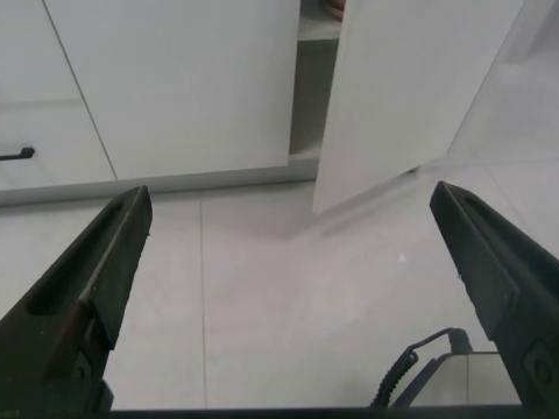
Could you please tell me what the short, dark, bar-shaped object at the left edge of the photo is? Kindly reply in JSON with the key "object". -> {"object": "handle"}
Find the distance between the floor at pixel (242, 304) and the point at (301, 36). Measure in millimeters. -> ~519 mm
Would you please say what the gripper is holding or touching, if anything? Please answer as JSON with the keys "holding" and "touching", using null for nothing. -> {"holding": null, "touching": null}
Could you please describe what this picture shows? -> The picture shows a robot's or hand-held gripper's two dark jaws open above a pale tiled floor, facing white cabinets, one of which has its door open.
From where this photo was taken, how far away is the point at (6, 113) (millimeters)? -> ~677 mm
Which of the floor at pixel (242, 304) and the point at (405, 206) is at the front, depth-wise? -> The floor at pixel (242, 304)
